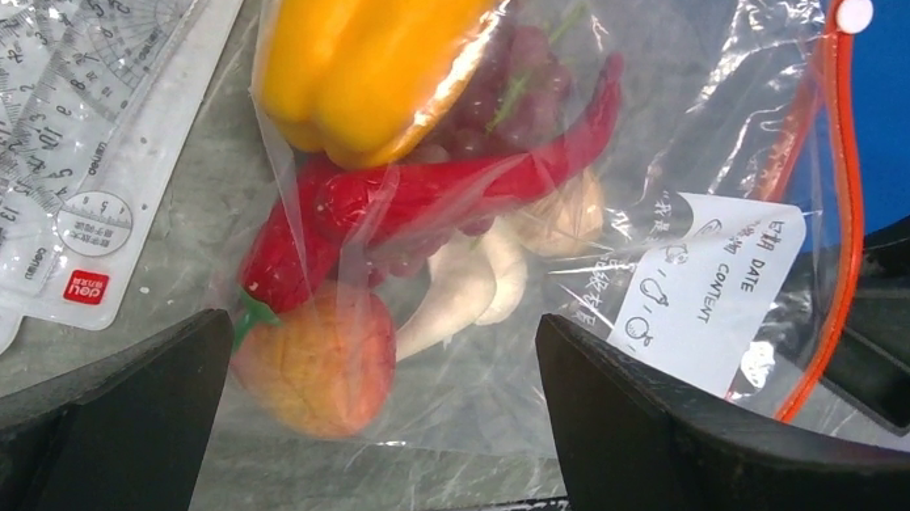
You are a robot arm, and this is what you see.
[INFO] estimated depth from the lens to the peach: 20.3 cm
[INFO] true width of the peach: 5.8 cm
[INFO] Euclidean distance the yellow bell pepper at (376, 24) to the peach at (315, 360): 11.4 cm
